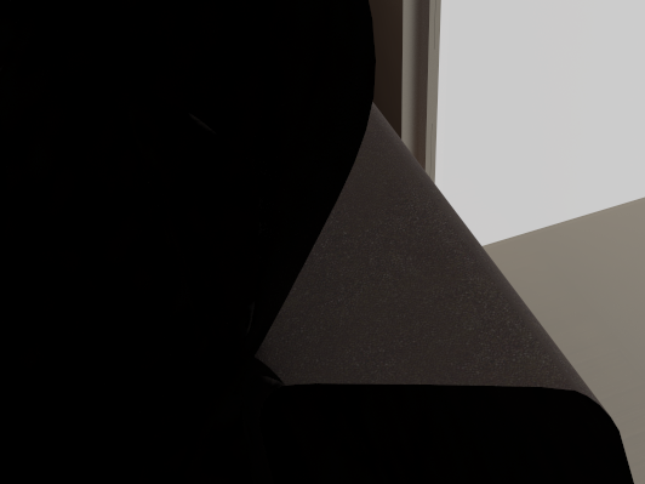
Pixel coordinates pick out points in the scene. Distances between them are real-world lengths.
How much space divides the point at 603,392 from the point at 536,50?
46 cm

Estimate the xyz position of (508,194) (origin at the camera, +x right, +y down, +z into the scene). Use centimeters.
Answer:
(27, -7, 152)

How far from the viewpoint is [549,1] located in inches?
49.4

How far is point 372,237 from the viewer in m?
1.01

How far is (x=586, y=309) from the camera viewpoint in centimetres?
139

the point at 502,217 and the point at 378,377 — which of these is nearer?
the point at 378,377

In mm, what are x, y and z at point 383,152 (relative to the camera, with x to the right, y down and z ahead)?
(64, -93, 1114)

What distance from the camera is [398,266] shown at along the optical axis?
0.98 meters

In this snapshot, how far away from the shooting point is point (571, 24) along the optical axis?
122 centimetres

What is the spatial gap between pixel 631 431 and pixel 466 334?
21.5 inches

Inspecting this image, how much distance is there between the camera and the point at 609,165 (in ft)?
4.03

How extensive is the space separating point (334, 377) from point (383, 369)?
41 millimetres

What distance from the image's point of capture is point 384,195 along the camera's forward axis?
1058mm

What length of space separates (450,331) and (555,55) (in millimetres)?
501

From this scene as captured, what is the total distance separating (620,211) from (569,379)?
1.36 feet

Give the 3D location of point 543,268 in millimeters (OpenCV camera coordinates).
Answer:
(306, 37, 1474)

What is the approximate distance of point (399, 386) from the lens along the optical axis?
1.44 m

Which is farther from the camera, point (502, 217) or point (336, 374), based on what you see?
point (502, 217)

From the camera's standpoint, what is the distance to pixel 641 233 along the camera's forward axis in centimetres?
120

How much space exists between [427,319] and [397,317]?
26 millimetres
